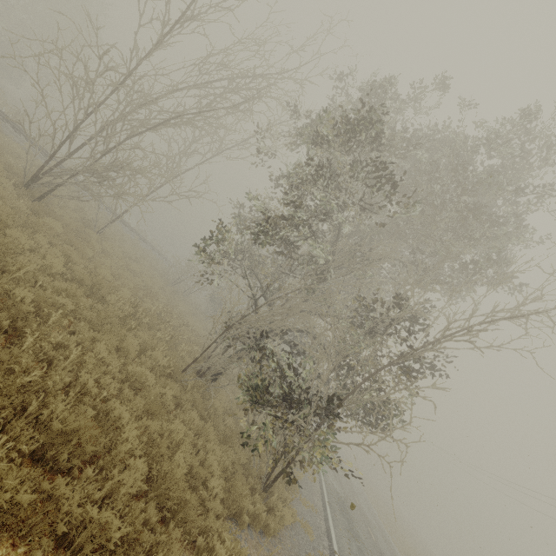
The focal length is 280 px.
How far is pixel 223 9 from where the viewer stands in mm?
10578

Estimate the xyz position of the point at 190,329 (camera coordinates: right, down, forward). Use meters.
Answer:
(-5.21, 3.08, 16.58)

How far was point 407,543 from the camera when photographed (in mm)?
24219

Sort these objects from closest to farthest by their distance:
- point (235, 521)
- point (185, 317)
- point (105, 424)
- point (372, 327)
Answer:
point (105, 424), point (235, 521), point (372, 327), point (185, 317)

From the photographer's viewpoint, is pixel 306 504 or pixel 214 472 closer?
pixel 214 472

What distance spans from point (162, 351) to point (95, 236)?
28.5 feet

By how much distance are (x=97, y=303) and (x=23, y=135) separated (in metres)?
17.7

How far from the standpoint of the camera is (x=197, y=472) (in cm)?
606

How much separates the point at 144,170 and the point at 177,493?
12.0 metres

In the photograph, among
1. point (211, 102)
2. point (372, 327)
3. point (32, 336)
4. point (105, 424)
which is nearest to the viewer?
point (32, 336)

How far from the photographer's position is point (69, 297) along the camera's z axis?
7.15 metres

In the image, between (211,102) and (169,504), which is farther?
(211,102)

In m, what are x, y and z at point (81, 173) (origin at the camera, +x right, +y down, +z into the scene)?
(-7.69, -4.09, 10.87)

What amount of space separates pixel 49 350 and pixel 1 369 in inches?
56.8

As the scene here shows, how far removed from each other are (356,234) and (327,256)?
16.4 feet

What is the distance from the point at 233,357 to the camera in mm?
9750

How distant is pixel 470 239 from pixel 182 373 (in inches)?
453

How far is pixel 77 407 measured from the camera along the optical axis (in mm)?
4539

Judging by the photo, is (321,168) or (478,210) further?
(478,210)

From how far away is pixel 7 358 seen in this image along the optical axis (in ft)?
13.0
